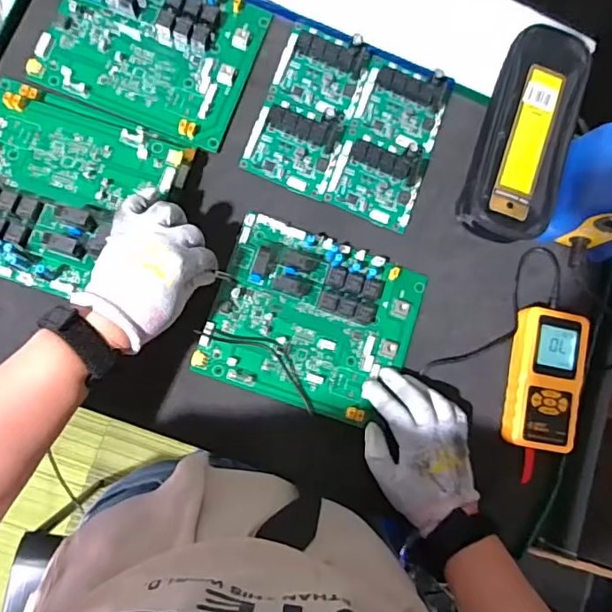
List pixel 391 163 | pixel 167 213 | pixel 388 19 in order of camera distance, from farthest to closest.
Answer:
pixel 388 19 → pixel 391 163 → pixel 167 213

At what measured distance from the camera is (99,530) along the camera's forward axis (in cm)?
39.9

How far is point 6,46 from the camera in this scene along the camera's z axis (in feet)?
1.644

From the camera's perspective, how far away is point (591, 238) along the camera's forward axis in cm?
54.1

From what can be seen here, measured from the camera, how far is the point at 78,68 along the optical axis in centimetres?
51.2

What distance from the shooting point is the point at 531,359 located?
20.44 inches

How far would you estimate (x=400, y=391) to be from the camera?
494 mm

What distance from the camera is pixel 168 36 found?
0.531m

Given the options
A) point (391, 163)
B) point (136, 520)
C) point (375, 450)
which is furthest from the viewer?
point (391, 163)

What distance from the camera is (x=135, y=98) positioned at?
52.0 centimetres

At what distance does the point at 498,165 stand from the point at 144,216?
358mm

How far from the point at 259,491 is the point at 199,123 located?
14.29 inches

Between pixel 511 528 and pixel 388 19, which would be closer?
pixel 511 528

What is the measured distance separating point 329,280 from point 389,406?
13.8 centimetres

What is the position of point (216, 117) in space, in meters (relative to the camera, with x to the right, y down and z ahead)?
(-0.093, -0.196, 0.528)

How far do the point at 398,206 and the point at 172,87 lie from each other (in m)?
0.268

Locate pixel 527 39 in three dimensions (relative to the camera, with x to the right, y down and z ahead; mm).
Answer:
(236, -284, 551)

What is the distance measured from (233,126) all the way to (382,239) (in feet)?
0.644

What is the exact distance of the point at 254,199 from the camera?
20.87 inches

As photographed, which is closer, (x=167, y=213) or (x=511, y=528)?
(x=167, y=213)

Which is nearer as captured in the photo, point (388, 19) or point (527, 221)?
point (527, 221)

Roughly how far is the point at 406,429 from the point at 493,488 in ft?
0.438

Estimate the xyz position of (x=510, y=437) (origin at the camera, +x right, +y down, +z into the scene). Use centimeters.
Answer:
(20.6, 13.3, 51.8)
